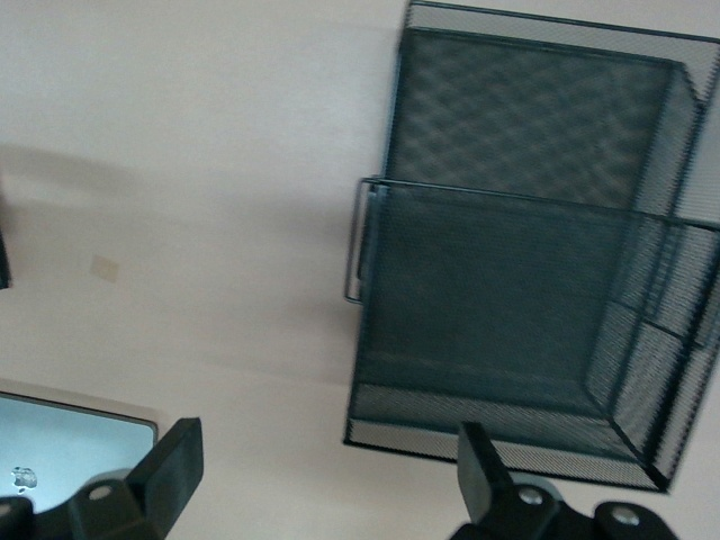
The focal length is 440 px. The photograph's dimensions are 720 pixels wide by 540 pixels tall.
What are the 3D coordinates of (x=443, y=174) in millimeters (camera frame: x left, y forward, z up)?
(-79, 423, 94)

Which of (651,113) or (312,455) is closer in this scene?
(651,113)

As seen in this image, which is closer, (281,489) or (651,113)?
(651,113)

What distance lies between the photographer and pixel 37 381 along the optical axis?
1.674 ft

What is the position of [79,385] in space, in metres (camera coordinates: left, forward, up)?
(0.334, 0.508, -0.134)

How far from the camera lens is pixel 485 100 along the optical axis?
0.40m

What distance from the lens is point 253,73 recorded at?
0.41m

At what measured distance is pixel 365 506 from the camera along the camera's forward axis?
0.52 meters

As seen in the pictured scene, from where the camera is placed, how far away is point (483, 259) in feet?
1.44

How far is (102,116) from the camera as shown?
43.2 cm

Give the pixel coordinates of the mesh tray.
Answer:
[528, 291]

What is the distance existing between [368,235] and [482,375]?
0.24m

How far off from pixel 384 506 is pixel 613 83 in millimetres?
514

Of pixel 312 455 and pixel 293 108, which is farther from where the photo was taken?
pixel 312 455

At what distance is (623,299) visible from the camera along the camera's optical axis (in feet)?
1.38

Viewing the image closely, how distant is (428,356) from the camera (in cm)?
46.7

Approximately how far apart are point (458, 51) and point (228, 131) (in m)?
0.23

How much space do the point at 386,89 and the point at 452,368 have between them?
29.2cm
